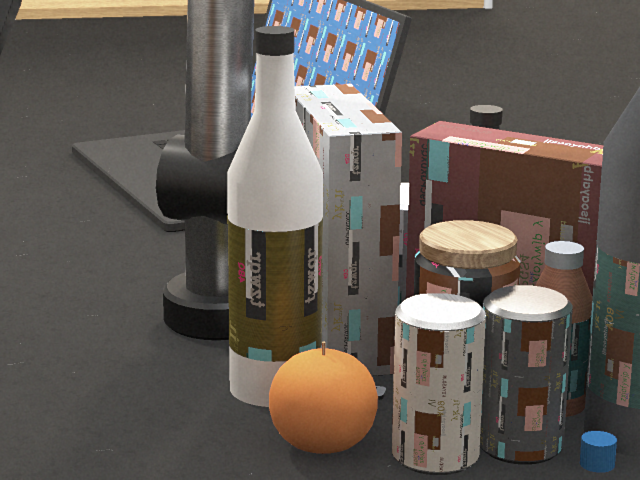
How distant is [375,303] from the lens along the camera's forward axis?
1.32 m

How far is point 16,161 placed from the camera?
6.341 feet

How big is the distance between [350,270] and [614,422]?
0.25 meters

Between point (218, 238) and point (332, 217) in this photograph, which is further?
point (218, 238)

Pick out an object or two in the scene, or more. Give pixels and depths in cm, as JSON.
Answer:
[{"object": "can", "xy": [438, 383], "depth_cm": 114.7}, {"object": "bottle", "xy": [273, 230], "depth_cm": 123.4}]

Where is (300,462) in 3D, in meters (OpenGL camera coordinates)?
(-0.015, -0.167, -1.193)

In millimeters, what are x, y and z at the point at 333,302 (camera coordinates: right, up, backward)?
(11, -52, -1311)

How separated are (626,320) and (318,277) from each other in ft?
0.82

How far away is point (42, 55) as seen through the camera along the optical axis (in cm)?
247.9

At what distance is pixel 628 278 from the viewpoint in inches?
45.90

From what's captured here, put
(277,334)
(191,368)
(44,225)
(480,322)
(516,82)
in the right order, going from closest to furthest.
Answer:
(480,322) < (277,334) < (191,368) < (44,225) < (516,82)

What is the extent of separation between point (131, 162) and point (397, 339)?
800mm

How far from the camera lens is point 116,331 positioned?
4.694 ft

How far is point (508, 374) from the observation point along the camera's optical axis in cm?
116.8

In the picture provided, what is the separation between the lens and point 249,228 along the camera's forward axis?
4.064 ft

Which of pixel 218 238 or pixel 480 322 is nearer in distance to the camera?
pixel 480 322

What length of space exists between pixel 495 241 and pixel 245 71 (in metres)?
0.29

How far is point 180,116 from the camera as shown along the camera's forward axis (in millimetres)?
2138
